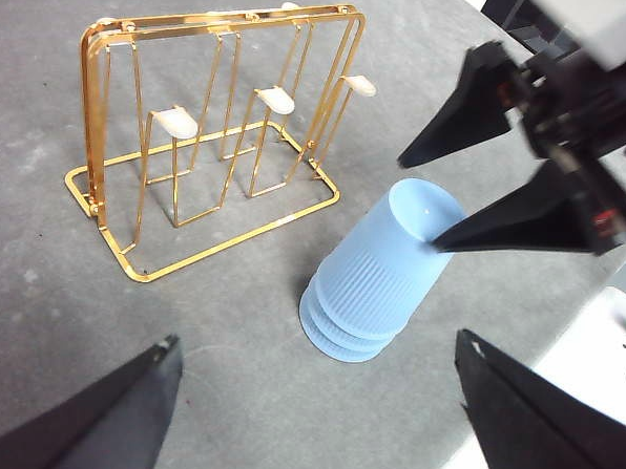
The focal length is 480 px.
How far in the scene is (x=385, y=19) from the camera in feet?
2.653

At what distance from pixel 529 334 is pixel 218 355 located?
0.308 metres

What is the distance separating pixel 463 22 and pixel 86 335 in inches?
33.98

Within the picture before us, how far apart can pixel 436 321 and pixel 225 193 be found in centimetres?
23.1

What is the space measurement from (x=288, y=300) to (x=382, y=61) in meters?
0.462

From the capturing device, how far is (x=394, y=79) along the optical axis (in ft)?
2.296

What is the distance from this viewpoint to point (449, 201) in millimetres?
317

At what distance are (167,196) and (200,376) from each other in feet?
0.567

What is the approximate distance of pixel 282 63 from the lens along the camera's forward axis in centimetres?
63.4

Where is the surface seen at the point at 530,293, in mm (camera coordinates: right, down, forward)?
(235, 63, 513)

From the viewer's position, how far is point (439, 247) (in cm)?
28.9

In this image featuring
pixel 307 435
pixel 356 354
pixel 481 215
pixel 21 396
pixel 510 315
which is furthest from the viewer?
pixel 510 315

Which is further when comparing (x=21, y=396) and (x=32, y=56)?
(x=32, y=56)

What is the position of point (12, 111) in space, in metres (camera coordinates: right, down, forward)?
(-0.276, -0.113, 0.443)

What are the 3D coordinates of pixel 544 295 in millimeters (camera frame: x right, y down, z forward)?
(252, 66, 517)

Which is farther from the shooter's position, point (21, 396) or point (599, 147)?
point (21, 396)

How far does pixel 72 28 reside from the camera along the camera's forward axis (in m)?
0.542

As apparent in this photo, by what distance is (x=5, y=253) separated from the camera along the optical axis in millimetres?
361

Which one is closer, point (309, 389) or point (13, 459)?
point (13, 459)

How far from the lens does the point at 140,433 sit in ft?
0.328

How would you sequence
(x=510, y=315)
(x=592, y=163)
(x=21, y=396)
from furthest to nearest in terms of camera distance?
(x=510, y=315) > (x=21, y=396) > (x=592, y=163)

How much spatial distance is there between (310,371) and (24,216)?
258 mm

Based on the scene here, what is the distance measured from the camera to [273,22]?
34.3 centimetres
